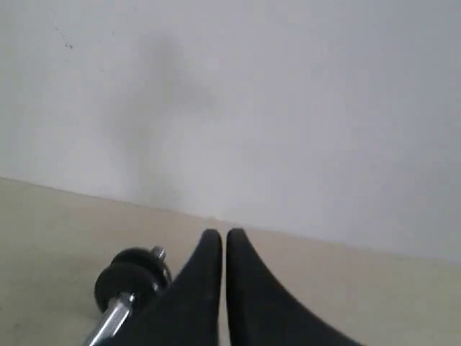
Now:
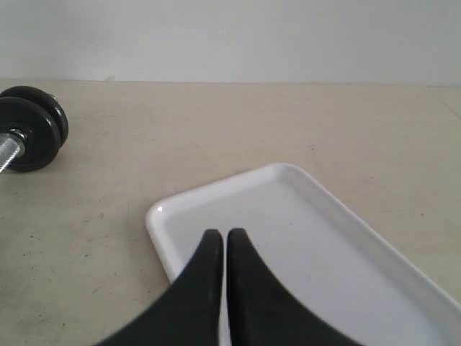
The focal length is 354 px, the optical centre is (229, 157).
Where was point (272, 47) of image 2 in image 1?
[379, 222]
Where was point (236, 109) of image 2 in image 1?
[334, 286]
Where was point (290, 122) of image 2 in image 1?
[395, 321]
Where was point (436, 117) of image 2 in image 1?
out of view
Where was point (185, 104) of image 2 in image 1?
[280, 267]
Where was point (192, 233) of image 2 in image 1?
out of view
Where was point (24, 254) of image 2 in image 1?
out of view
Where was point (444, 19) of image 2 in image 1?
out of view
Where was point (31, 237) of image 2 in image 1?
out of view
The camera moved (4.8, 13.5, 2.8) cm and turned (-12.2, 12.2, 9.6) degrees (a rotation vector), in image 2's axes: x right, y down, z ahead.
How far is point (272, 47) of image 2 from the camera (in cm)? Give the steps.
Match in image 1: (379, 222)
Lens distortion: small
Corrected for the turn = (379, 222) rotated by (12.2, -12.2, -9.6) degrees = (297, 126)
Shift in y = 126 - 47 = 79 px
Pixels from centre = 126 - 157 = -31 px
Depth = (focal length * move down - pixels from centre * move ahead) / shift = (354 * 13.5 - (-31) * 2.8) / 79 = (4779 - (-86.8)) / 79 = 4865.8 / 79 = 61.6 cm
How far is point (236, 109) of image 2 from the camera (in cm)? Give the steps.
Match in image 1: (334, 286)
Lens distortion: small
Corrected for the turn = (334, 286) rotated by (12.2, -12.2, -9.6) degrees = (265, 191)
Shift in y = 191 - 109 = 82 px
Pixels from centre = 191 - 157 = 34 px
Depth = (focal length * move down - pixels from centre * move ahead) / shift = (354 * 13.5 - 34 * 2.8) / 82 = (4779 - 95.2) / 82 = 4683.8 / 82 = 57.1 cm
